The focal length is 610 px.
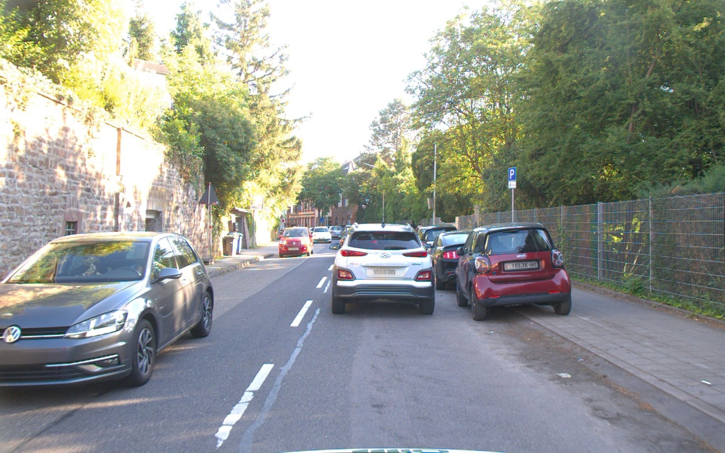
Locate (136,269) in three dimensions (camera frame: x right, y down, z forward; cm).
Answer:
(-276, 53, 728)

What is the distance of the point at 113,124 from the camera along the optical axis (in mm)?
14808

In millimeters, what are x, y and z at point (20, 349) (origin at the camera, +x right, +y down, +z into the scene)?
(-2941, 1021, 5155)

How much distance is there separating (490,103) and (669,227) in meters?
18.8

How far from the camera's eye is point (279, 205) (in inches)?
2150

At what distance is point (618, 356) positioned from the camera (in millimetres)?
6976

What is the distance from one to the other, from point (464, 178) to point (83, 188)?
22.2m

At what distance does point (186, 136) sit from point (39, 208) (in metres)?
10.5

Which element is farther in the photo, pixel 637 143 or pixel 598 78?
pixel 598 78

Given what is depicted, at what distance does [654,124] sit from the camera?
52.5 ft

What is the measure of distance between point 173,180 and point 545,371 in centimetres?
1619

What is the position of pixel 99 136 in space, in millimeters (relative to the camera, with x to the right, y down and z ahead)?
(-6126, -1868, 13913)

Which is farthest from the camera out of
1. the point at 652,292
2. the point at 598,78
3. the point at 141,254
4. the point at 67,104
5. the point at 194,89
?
the point at 194,89

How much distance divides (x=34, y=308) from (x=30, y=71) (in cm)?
825

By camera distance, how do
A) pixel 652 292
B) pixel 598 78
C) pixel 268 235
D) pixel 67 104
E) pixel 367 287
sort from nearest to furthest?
pixel 367 287 < pixel 652 292 < pixel 67 104 < pixel 598 78 < pixel 268 235

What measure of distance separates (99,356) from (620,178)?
13.1 metres

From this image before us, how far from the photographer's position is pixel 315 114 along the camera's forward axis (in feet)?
171

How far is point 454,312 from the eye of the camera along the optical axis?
36.8 feet

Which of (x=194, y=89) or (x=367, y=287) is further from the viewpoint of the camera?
(x=194, y=89)

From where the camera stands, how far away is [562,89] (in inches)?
596

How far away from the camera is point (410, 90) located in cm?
2917

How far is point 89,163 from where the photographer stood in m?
13.6

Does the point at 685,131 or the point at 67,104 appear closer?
the point at 67,104
